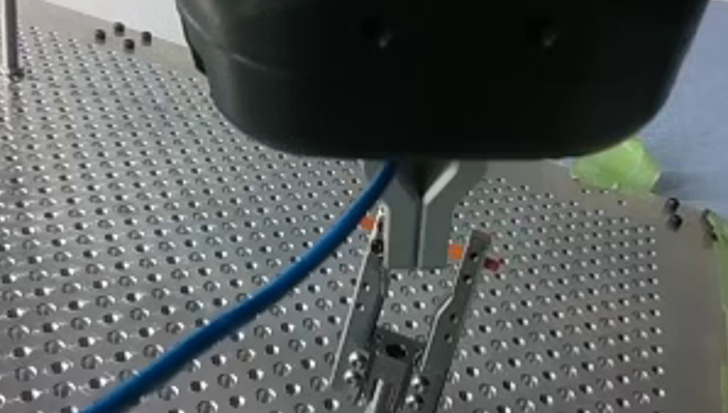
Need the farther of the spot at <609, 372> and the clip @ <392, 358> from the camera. spot at <609, 372>
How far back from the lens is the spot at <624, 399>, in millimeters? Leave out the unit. 403
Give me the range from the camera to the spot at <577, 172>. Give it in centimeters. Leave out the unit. 65.5
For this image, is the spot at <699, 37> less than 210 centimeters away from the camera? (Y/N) Y
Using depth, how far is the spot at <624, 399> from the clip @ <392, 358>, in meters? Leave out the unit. 0.242
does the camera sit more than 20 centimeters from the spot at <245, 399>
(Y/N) Y
